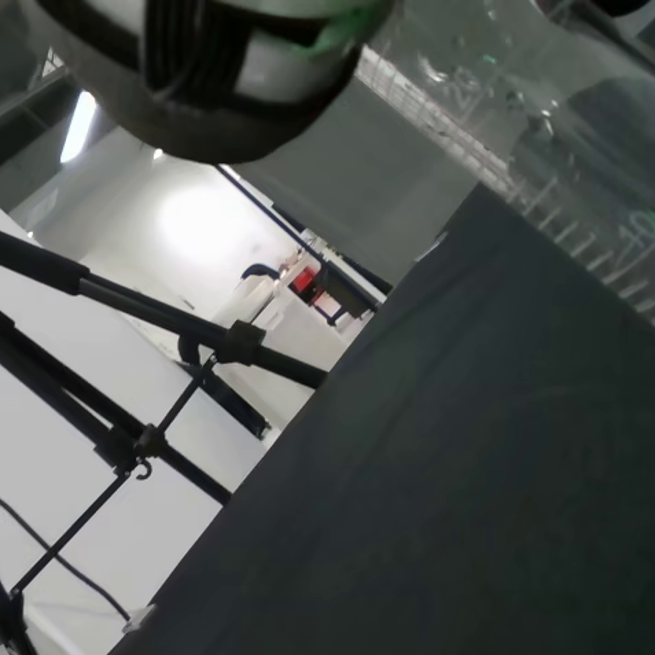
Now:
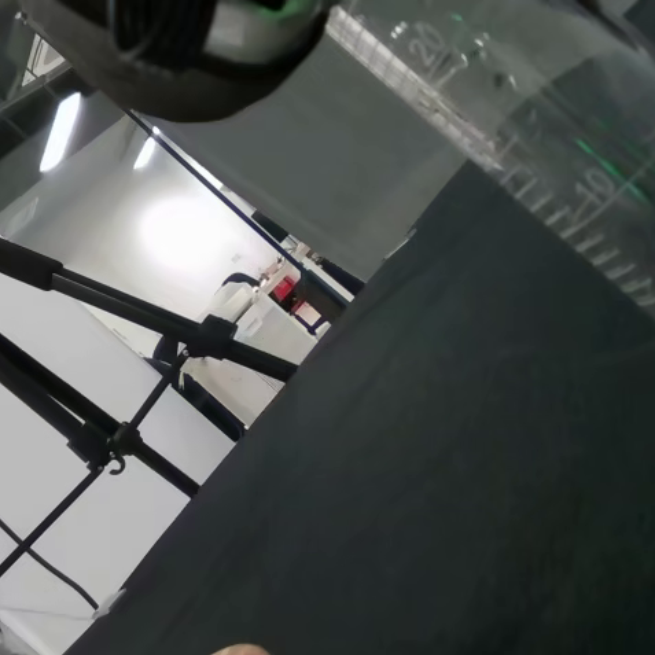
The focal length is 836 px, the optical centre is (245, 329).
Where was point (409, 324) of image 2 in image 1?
[448, 344]
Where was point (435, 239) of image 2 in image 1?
[470, 249]
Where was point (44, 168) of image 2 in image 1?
[65, 159]
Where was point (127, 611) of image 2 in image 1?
[157, 629]
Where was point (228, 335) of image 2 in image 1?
[256, 342]
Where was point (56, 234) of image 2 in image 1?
[76, 225]
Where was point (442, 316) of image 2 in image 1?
[485, 340]
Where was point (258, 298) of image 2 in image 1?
[279, 292]
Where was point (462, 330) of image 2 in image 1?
[509, 359]
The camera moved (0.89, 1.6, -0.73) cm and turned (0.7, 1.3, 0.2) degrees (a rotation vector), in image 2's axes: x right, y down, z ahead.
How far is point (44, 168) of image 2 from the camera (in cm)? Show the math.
Match in image 1: (65, 159)
Lens distortion: small
With the camera's turn undone = (65, 159) rotated by (-0.7, -1.3, -0.2) degrees = (45, 169)
Parallax in x = 45 - 44 = 1 px, too small to triangulate
Depth ≈ 862.2 cm
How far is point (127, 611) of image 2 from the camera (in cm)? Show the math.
Match in image 1: (157, 629)
Lens distortion: small
With the camera's turn undone = (157, 629) rotated by (-0.7, -1.3, -0.2) degrees = (138, 642)
Parallax in y = 642 - 611 = 31 px
Pixels from centre = 642 - 329 = 313 px
Depth = (focal length × move down - pixels from centre × move ahead) / parallax = (836 × 1.6 - 313 × (-0.73)) / 31 = (1337.6 - (-228.49)) / 31 = 1566.09 / 31 = 50.5 cm
